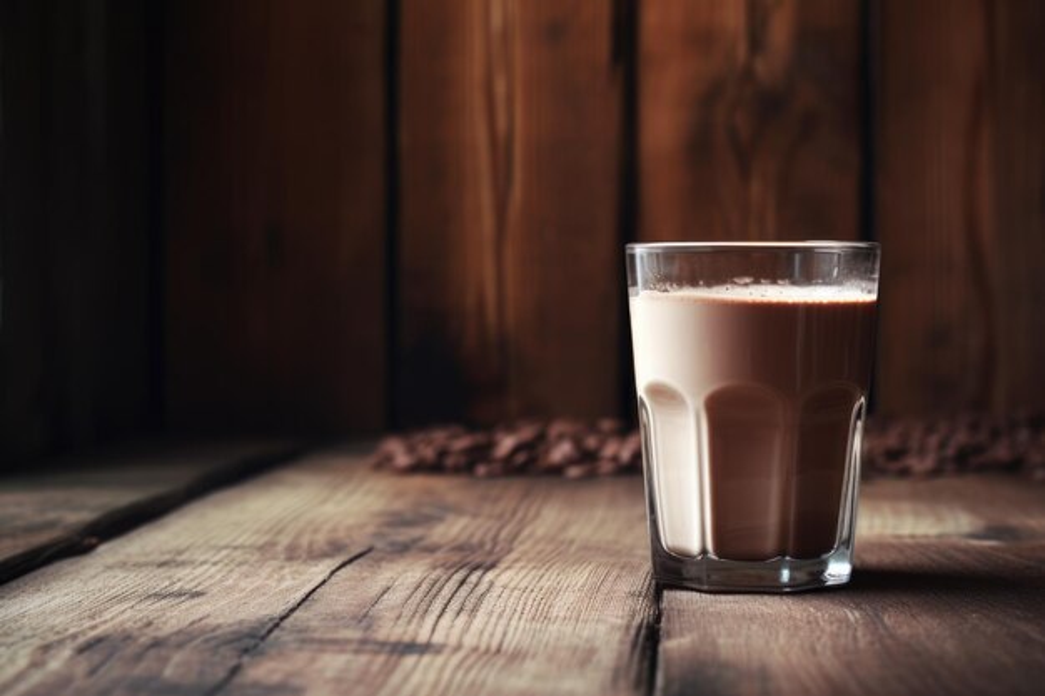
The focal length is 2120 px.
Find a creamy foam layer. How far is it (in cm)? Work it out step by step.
Pixel: (767, 294)
Opposite edges: (640, 294), (877, 296)
Apparent span = sqrt((877 - 640)**2 + (296 - 294)**2) = 237 px
Real span ~ 8.1 cm
Depth = focal length * real span / apparent span = 2120 * 8.1 / 237 = 72.5 cm
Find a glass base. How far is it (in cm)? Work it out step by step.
Pixel: (752, 573)
Opposite edges: (653, 573), (852, 573)
Apparent span = 852 - 653 = 199 px
Real span ~ 6.8 cm
Depth = focal length * real span / apparent span = 2120 * 6.8 / 199 = 72.4 cm
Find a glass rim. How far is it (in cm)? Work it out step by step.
Pixel: (752, 246)
Opposite edges: (628, 246), (878, 246)
Apparent span = 878 - 628 = 250 px
Real span ~ 8.5 cm
Depth = focal length * real span / apparent span = 2120 * 8.5 / 250 = 72.1 cm
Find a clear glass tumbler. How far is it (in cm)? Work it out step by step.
Pixel: (752, 406)
Opposite edges: (752, 242), (752, 590)
Apparent span = 590 - 242 = 348 px
Real span ~ 12.0 cm
Depth = focal length * real span / apparent span = 2120 * 12.0 / 348 = 73.1 cm
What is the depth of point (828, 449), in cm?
73.9
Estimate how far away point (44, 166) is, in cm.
107.0
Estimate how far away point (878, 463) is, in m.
1.039
